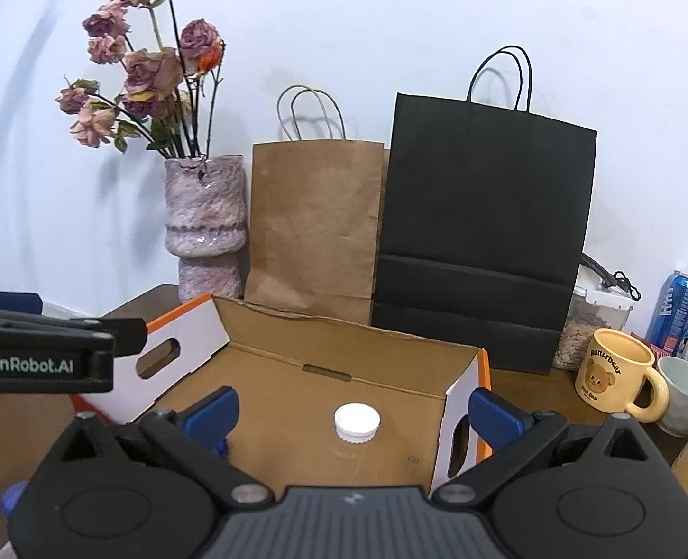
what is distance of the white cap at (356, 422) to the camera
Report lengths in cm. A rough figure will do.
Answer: 30 centimeters
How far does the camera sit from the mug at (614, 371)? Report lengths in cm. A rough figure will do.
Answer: 31 centimeters
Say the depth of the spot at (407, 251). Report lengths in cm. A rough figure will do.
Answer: 42 centimeters
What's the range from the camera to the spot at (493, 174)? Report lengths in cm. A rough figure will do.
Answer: 37 centimeters
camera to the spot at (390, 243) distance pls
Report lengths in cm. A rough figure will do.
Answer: 42 centimeters
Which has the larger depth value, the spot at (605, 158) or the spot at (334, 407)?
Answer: the spot at (605, 158)
